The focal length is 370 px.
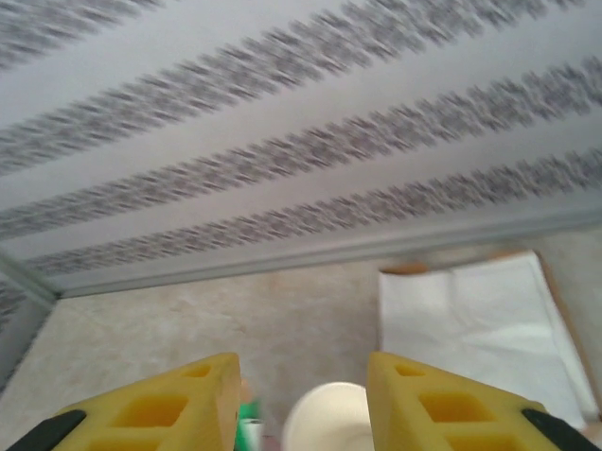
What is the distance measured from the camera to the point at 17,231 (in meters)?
0.752

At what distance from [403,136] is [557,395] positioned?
34.3 centimetres

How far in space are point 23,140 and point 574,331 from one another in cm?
79.7

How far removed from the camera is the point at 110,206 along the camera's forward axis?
0.668 metres

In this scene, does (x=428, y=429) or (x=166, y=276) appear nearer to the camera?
(x=428, y=429)

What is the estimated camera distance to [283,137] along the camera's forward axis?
20.63 inches

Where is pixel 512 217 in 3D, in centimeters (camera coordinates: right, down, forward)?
(33.5, -1.2, 58.6)

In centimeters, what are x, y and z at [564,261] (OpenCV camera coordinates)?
(36.5, 5.0, 50.9)

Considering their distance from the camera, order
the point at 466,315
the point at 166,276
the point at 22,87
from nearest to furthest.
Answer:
1. the point at 466,315
2. the point at 22,87
3. the point at 166,276

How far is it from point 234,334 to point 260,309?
5.9 centimetres

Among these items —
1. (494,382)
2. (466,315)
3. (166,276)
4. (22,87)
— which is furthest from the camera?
(166,276)

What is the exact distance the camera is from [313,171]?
22.14 inches

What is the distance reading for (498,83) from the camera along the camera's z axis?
0.435 metres

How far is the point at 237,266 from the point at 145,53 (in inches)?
16.04

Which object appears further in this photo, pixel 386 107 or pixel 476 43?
pixel 386 107

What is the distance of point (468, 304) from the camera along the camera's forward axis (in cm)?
47.3

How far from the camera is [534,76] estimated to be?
42.4 cm

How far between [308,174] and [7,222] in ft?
2.045

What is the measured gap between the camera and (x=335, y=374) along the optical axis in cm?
51.3

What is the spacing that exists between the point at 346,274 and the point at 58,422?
0.575 meters

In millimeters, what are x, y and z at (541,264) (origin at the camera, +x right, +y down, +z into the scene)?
(305, 49, 466)

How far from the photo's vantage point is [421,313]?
1.583 feet

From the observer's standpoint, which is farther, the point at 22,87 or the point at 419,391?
the point at 22,87
